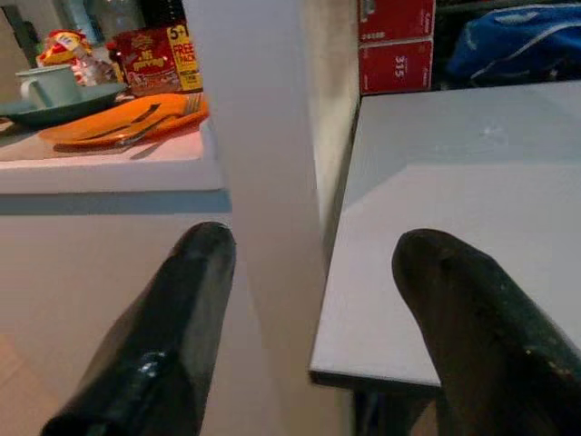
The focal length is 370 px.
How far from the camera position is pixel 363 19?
2.532ft

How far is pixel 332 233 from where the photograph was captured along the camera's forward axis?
15.48 inches

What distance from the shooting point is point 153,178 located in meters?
0.366

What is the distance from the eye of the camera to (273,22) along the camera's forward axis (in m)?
0.257

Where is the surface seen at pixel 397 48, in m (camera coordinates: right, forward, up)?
(0.228, 0.786, 0.356)

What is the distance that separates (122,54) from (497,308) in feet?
2.661

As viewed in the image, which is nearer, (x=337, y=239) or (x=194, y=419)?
(x=194, y=419)

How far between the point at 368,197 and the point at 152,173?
0.226 meters

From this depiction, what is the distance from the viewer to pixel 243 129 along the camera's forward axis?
311 mm

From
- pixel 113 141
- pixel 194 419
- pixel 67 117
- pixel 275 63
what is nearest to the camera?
pixel 194 419

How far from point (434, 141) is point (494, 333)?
0.503 m

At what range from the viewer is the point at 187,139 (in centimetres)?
40.7

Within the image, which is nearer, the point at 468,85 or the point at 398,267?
the point at 398,267

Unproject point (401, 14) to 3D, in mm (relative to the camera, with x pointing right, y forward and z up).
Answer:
(229, 755, 414)

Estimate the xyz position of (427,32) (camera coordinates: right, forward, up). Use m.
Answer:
(0.284, 0.761, 0.380)

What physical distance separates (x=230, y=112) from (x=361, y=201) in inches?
6.76

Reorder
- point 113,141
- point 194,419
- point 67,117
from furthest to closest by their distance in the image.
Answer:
point 67,117
point 113,141
point 194,419

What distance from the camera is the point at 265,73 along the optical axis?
27.8 cm

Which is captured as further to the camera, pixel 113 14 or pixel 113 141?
pixel 113 14

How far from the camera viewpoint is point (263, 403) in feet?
1.879

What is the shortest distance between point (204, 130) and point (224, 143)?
21 mm

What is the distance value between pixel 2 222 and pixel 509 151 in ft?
2.222

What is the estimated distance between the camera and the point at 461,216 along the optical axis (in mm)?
344
